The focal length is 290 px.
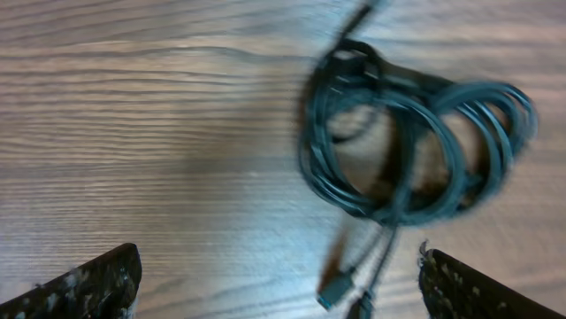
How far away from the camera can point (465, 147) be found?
0.179 m

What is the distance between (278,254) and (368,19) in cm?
16.1

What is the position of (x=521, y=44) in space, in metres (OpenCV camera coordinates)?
(0.135, -0.065, 0.161)

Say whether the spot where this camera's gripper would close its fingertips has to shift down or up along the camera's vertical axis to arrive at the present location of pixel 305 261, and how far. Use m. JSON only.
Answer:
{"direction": "down", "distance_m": 0.039}

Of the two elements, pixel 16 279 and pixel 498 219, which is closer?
pixel 498 219

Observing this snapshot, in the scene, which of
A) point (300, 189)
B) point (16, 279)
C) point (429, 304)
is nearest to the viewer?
point (429, 304)

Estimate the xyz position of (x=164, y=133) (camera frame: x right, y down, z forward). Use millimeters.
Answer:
(-75, -17, 182)

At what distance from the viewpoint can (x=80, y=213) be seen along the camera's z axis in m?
0.201

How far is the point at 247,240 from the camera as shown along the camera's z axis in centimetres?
20.2

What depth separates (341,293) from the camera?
20.7cm

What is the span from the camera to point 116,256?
8.2 cm

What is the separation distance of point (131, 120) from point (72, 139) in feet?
0.140

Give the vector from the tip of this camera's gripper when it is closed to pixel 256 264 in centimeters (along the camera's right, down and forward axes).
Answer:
(-1.9, 4.2, 11.3)

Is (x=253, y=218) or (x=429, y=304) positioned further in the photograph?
(x=253, y=218)

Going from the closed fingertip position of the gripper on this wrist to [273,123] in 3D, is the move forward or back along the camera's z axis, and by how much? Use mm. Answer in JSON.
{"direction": "forward", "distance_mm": 83}

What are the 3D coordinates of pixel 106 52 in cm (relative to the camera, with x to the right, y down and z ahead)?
(-10.5, -6.3, 16.9)

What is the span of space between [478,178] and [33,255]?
0.316 meters

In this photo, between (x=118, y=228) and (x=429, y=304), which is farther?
(x=118, y=228)

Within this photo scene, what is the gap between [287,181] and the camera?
18.9 centimetres

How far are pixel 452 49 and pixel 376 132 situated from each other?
0.062 metres

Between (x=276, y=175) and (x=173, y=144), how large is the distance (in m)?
0.069

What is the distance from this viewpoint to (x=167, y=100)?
0.577ft

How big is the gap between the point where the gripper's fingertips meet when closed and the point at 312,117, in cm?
8.6

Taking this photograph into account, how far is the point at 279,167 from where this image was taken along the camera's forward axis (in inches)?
7.33

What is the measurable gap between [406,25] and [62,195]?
0.807 ft

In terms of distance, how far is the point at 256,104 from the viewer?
6.89 inches

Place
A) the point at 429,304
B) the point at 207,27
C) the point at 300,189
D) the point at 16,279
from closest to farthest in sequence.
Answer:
the point at 429,304
the point at 207,27
the point at 300,189
the point at 16,279
